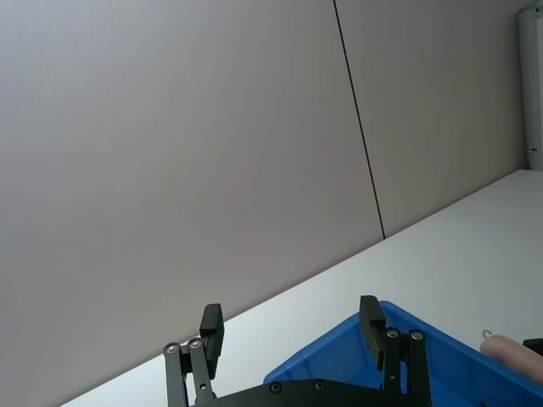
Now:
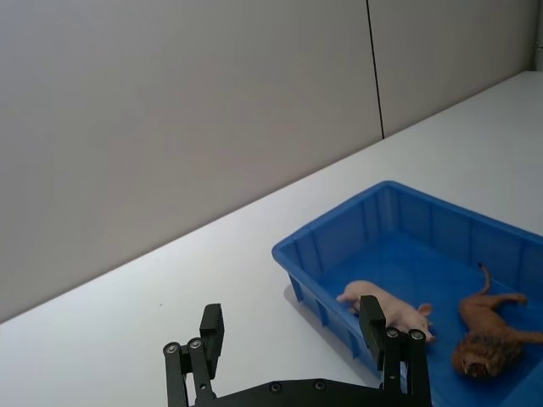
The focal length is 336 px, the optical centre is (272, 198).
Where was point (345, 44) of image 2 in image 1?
[341, 153]
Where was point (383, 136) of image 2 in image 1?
[384, 236]
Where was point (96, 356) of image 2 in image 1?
out of view
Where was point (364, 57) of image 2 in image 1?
[360, 164]
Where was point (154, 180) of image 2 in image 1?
[154, 287]
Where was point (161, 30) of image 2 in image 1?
[168, 151]
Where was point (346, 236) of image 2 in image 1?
[341, 361]
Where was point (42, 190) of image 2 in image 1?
[43, 300]
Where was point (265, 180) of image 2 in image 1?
[265, 283]
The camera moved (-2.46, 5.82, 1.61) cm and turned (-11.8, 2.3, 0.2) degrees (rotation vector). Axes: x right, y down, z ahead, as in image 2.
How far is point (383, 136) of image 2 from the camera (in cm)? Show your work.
Match in image 1: (384, 236)
Lens distortion: small
With the camera's turn undone = (384, 236) rotated by (11.8, -2.3, -0.2) degrees = (369, 166)
Shift in y = 166 - 136 = 30 px
Pixels from centre = 166 - 198 = -32 px
Depth = (focal length * move down - pixels from centre * move ahead) / shift = (336 * 5.82 - (-32) * 1.61) / 30 = (1955.52 - (-51.52)) / 30 = 2007.04 / 30 = 66.9 cm
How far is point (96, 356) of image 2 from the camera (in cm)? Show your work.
Match in image 1: out of view, so can't triangulate
Estimated depth: about 37.4 cm
